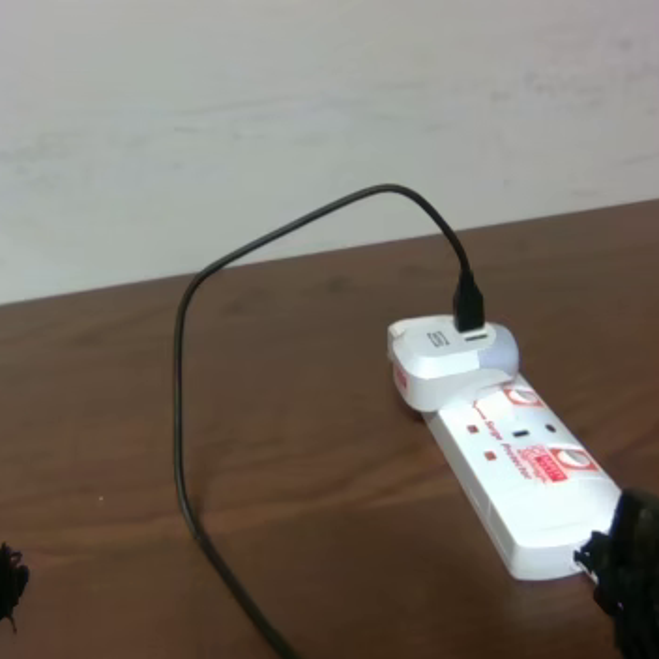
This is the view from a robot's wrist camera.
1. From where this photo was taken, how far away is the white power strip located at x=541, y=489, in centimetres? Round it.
29 centimeters
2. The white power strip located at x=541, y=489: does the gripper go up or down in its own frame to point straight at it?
Down
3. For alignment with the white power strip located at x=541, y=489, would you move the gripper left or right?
Right
